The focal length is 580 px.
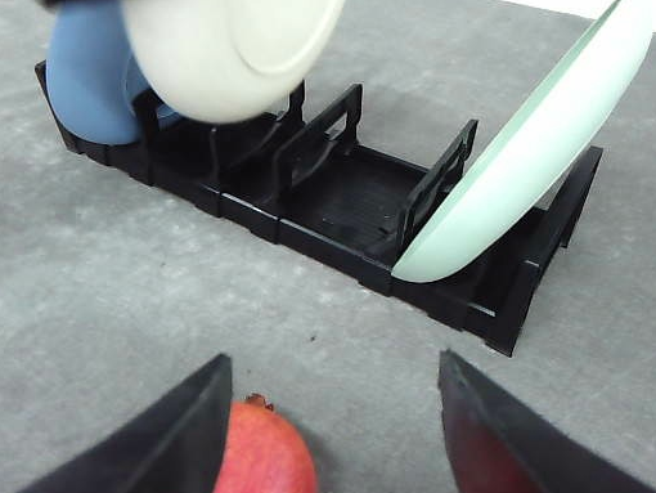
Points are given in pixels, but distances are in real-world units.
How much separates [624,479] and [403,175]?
15.14 inches

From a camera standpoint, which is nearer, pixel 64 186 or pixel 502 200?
pixel 502 200

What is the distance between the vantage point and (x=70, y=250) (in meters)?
0.419

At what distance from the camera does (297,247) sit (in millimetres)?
409

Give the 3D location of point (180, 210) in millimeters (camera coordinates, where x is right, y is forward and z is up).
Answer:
(-113, 446, 28)

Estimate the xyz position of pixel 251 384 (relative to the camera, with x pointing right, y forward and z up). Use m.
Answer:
(-0.044, 0.340, -0.080)

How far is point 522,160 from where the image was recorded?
24.1 centimetres

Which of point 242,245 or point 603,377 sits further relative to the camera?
point 242,245

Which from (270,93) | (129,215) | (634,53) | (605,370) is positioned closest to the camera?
(634,53)

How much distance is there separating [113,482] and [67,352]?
0.311 meters

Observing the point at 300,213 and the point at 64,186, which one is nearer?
the point at 300,213

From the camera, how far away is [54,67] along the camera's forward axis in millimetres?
379

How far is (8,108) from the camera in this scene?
55.4 cm

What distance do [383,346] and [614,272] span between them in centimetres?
16.8

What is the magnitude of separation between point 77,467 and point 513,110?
51.9 cm

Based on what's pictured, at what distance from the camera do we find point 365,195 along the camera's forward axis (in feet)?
1.463

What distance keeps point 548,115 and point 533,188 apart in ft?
0.109

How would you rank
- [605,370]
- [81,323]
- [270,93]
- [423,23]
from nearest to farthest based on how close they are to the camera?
[270,93], [605,370], [81,323], [423,23]

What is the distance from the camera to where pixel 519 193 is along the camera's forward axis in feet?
0.823

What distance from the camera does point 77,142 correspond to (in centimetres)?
49.3

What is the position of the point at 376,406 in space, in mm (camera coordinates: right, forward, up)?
(27, 328, -89)

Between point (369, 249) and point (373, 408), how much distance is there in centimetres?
10.6

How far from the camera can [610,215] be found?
16.95 inches
